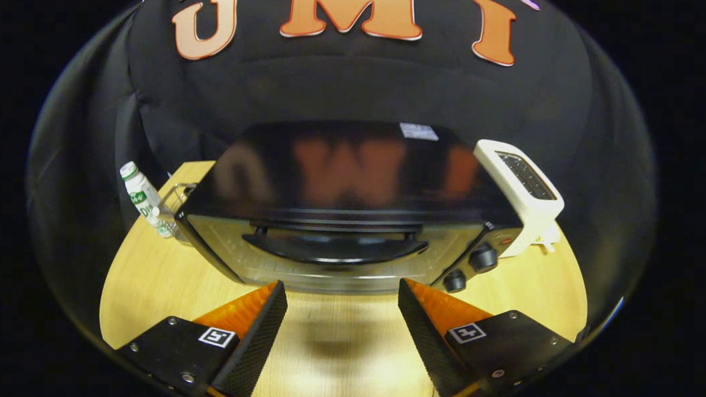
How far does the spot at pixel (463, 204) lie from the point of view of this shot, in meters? 0.160 meters
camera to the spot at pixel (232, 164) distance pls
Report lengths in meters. 0.192 meters
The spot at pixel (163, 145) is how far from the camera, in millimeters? 587 millimeters
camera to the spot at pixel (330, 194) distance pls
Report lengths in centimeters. 16.3 centimeters
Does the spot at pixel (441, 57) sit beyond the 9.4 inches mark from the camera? yes
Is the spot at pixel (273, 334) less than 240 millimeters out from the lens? yes
